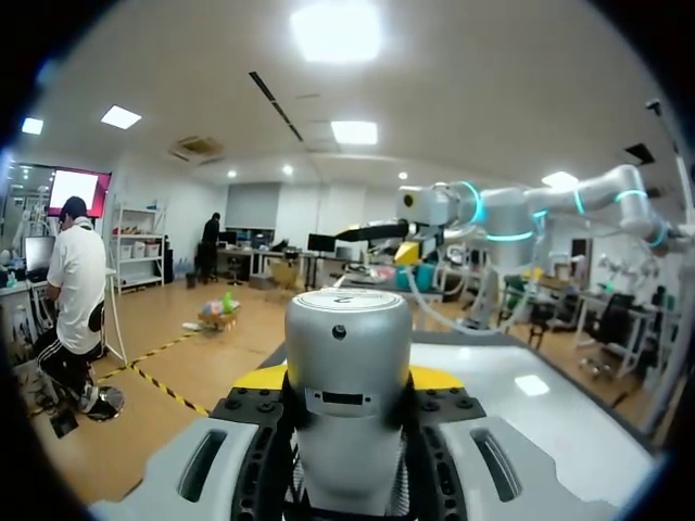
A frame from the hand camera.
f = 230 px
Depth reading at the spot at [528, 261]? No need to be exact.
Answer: 361 millimeters
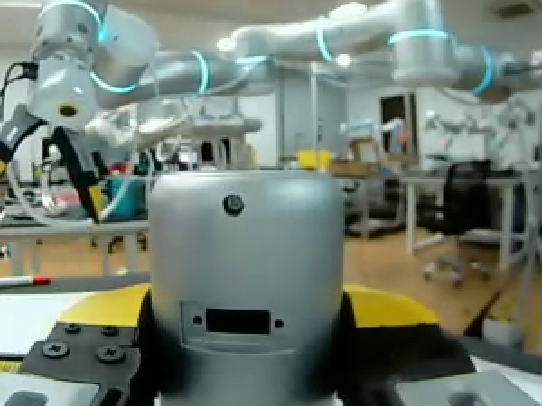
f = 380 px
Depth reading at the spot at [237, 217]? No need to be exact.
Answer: 82 millimeters
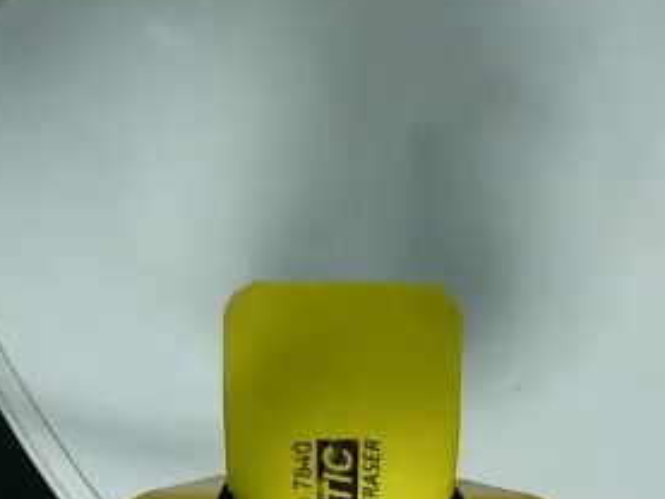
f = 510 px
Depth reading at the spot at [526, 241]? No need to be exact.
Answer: 189 millimeters
